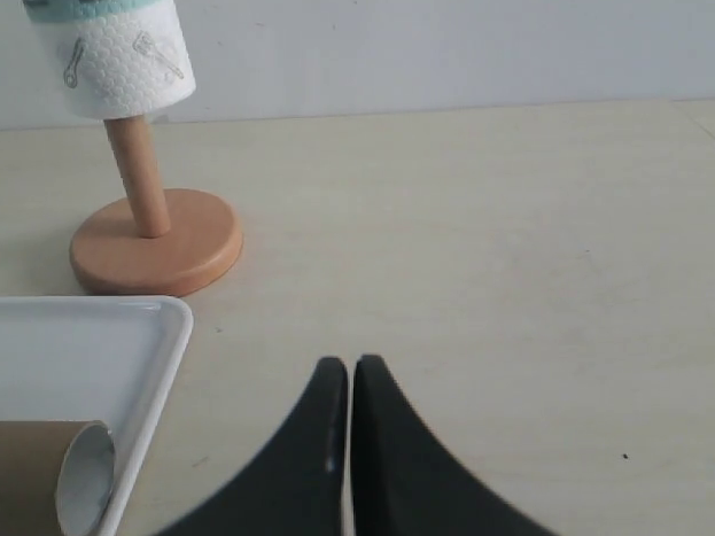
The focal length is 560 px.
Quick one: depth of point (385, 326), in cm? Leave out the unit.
37.7
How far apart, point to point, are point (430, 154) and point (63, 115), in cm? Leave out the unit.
43.1
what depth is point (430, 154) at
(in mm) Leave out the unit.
571
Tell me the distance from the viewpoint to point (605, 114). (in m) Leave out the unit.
0.625
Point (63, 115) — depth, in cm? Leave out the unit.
65.8
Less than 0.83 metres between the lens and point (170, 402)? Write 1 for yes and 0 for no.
1
